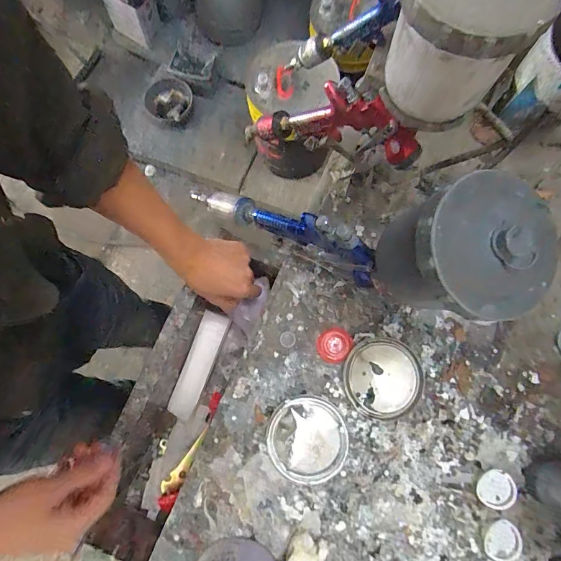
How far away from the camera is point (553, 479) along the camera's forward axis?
44.8 centimetres

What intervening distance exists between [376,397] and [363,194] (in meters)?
0.271

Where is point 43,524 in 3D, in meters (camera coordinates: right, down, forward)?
(-0.211, 0.216, 0.334)

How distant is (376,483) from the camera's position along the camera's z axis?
0.449m

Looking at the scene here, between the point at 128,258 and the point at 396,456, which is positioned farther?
the point at 128,258

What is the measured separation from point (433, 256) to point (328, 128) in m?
0.292

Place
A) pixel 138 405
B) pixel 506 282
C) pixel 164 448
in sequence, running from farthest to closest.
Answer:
pixel 164 448 → pixel 138 405 → pixel 506 282

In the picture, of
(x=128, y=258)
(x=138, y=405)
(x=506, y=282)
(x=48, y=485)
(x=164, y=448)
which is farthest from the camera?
(x=128, y=258)

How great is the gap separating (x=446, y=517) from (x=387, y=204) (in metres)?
0.398

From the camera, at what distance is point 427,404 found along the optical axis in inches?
18.62

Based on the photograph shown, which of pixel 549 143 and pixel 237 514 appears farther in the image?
pixel 549 143

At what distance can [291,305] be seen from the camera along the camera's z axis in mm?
498

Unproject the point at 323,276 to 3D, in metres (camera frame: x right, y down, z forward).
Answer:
(0.058, -0.005, 0.502)

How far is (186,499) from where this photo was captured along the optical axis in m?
0.454

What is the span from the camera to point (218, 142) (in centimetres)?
144.4

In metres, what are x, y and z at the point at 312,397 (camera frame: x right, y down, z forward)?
(0.039, 0.143, 0.461)

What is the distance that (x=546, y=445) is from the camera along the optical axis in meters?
0.465

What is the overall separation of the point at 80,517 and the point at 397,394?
35.6cm

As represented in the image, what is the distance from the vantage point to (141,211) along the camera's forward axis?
1.356 ft

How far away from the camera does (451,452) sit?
462 mm

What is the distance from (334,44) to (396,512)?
2.056 feet

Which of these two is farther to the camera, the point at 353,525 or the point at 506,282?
the point at 353,525

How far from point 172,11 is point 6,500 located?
1.634 m
